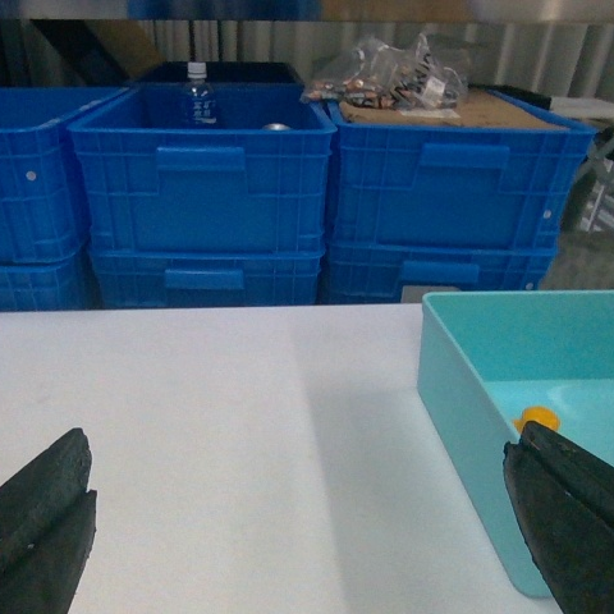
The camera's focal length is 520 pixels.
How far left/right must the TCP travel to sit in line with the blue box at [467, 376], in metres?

0.143 m to the right

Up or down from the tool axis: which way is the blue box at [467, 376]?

down

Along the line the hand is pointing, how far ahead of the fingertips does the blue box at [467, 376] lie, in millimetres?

226 mm

